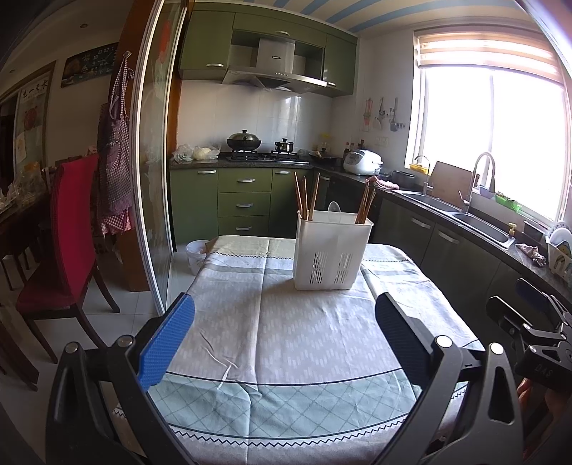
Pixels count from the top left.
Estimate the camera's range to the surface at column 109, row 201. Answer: 2.8ft
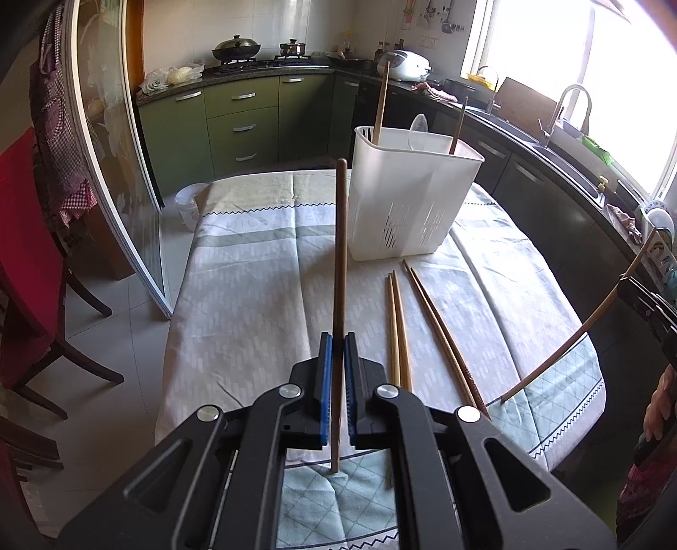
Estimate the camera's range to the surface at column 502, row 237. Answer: 1.3ft
